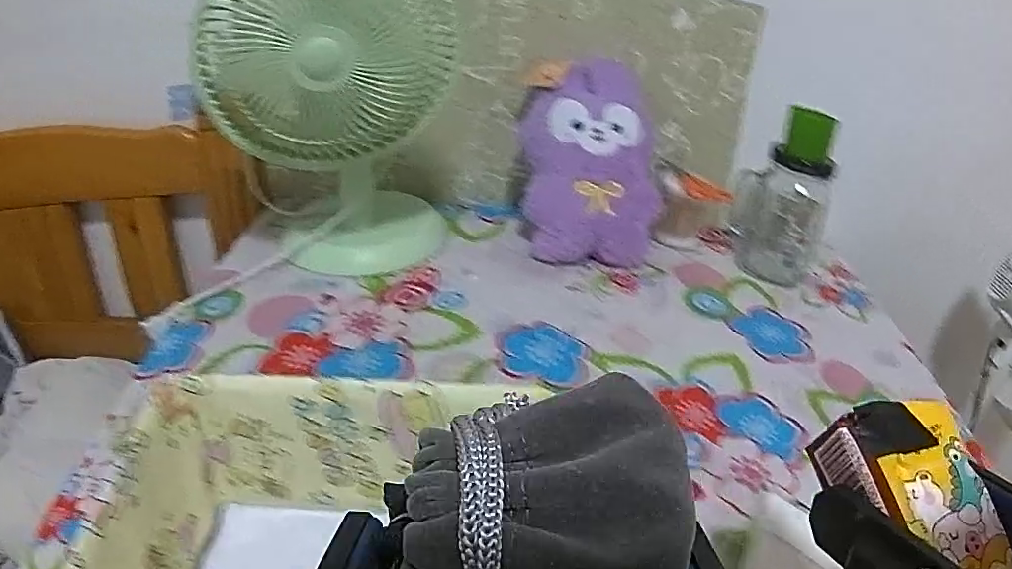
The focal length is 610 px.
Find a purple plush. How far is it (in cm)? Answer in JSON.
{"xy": [590, 202], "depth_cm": 56.5}
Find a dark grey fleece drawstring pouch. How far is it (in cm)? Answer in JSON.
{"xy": [551, 515], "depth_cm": 9.9}
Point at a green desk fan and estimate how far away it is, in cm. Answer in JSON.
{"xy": [325, 28], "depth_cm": 37.5}
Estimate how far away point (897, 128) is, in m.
0.63
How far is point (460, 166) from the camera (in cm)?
68.2
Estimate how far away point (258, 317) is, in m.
0.49
